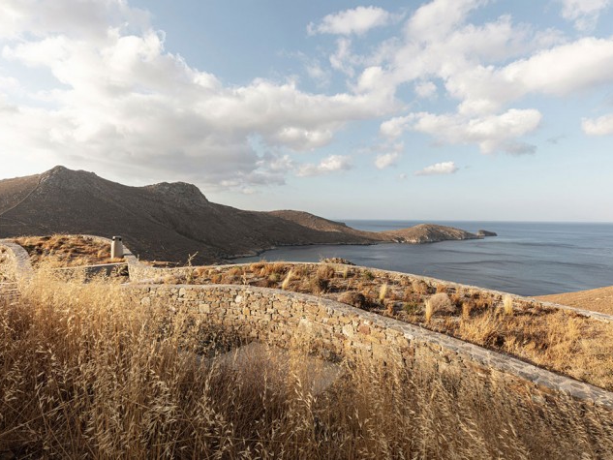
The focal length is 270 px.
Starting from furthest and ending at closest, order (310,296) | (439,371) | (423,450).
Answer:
(310,296), (439,371), (423,450)

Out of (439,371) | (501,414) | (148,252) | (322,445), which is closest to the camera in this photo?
(322,445)

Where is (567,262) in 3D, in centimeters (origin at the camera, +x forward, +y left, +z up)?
(4516, -4333, -556)

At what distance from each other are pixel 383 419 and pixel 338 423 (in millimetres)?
647

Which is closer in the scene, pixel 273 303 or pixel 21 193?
pixel 273 303

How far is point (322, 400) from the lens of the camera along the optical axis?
309 cm

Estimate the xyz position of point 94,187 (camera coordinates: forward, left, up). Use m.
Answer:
(48.46, 37.37, 7.42)

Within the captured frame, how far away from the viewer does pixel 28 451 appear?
6.20 ft

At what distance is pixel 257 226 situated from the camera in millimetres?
74523

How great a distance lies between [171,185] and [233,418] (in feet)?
253

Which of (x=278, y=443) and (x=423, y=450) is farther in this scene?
(x=278, y=443)

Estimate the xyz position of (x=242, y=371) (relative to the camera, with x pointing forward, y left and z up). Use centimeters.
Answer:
(334, 78, -173)

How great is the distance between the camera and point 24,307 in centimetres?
301

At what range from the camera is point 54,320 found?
116 inches

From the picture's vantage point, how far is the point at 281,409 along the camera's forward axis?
2.75 m

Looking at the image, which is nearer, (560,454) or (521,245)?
(560,454)

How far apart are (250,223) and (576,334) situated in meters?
72.4

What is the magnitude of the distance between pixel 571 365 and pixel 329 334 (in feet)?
13.4

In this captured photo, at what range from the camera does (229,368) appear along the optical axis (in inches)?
132

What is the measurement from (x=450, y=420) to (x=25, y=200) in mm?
52276

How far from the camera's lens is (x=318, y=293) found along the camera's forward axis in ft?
25.7

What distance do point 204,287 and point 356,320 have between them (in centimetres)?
399

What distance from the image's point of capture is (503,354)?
14.0 ft
